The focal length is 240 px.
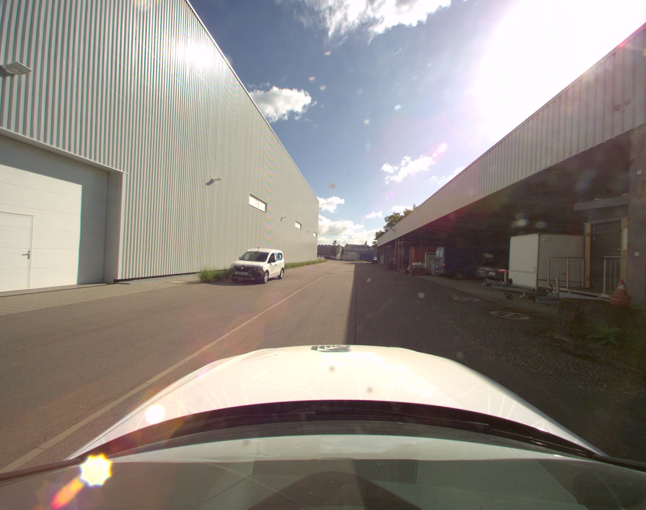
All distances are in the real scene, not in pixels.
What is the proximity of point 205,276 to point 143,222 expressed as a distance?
3.48m

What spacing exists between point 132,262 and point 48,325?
6.34 metres

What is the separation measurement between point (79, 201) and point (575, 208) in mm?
16688

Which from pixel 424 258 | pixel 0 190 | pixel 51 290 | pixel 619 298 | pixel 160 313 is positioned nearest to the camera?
pixel 619 298

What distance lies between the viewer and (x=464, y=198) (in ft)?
36.8

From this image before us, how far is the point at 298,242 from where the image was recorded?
39.0 m

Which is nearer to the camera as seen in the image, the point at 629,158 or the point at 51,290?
the point at 629,158

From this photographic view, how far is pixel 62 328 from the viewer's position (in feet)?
14.7

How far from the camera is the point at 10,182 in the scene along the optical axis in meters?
7.00

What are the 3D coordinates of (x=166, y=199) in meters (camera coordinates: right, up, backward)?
(-7.93, 2.63, -11.87)

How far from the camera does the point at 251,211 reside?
21.4m

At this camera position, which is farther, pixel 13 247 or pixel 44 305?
pixel 13 247

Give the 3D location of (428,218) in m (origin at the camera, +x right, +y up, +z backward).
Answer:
(7.01, 2.38, -16.73)

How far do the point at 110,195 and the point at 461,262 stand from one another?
1933 centimetres

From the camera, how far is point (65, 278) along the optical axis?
27.6 feet

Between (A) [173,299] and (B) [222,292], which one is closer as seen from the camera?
(A) [173,299]

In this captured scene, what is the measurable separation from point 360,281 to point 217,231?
1010 centimetres

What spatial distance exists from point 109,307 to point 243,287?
495cm

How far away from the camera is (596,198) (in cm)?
697

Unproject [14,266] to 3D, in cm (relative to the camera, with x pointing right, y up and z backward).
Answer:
(-924, -38, -713)

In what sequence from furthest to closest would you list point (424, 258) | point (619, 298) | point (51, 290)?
point (424, 258)
point (51, 290)
point (619, 298)

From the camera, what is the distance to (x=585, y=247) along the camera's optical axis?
7.42m

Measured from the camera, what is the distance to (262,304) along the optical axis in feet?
24.8
